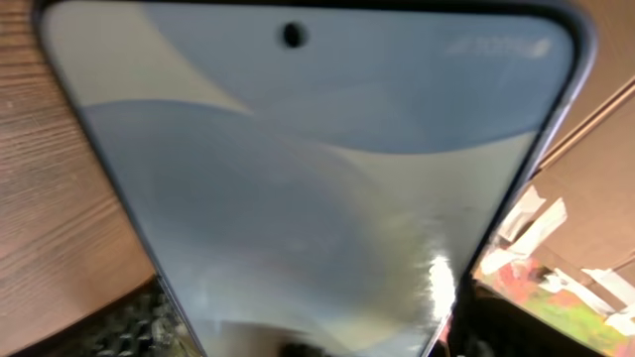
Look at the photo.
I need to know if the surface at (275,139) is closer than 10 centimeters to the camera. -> yes
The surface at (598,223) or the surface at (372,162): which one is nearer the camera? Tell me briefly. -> The surface at (372,162) is in front.
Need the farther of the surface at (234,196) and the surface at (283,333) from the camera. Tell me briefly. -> The surface at (283,333) is more distant.
